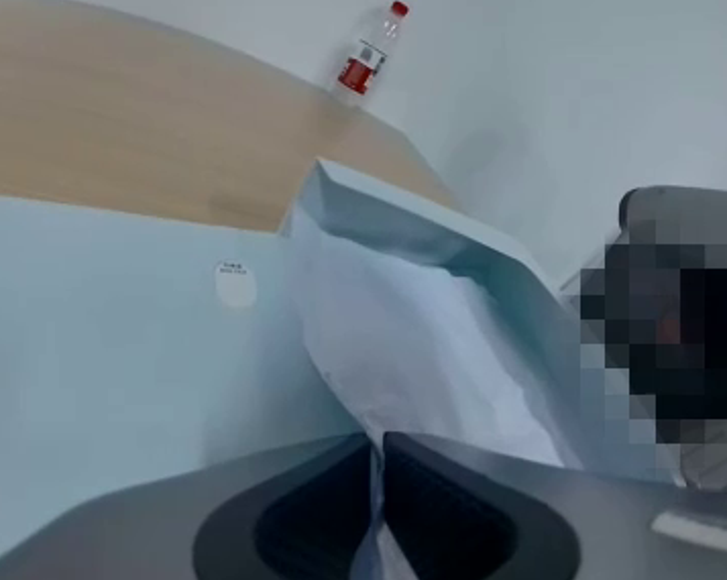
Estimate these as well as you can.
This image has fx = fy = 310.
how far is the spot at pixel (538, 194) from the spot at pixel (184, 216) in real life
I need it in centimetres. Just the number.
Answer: 113.0
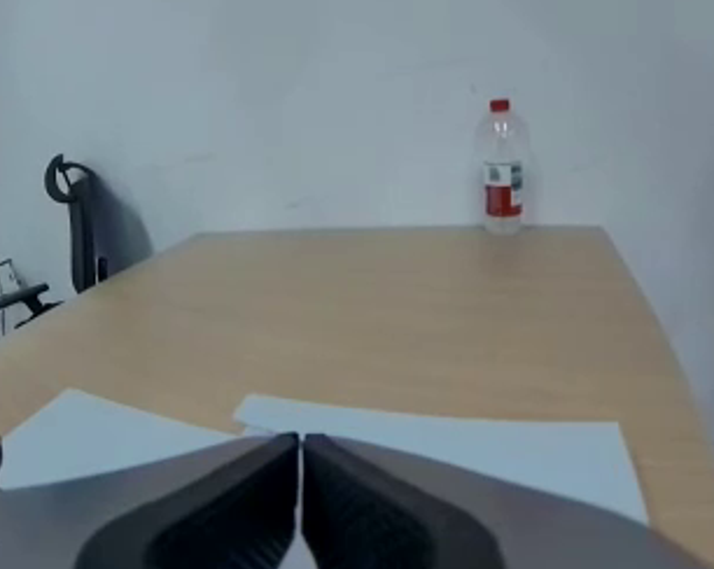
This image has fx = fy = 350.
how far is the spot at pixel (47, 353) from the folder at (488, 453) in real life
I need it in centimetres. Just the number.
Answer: 60.6
